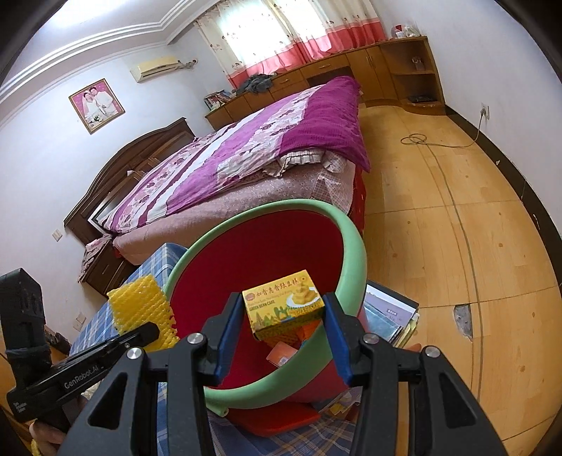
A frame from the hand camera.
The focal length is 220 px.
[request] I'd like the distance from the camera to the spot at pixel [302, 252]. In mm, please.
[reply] 307 millimeters
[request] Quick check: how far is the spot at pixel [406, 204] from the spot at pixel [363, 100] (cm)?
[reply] 203.4 centimeters
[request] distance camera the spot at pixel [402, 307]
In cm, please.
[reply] 35.4 centimeters
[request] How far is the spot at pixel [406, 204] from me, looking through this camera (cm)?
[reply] 91.8 centimeters
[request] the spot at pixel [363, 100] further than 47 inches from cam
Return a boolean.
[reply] true
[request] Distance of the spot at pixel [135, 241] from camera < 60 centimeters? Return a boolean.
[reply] false
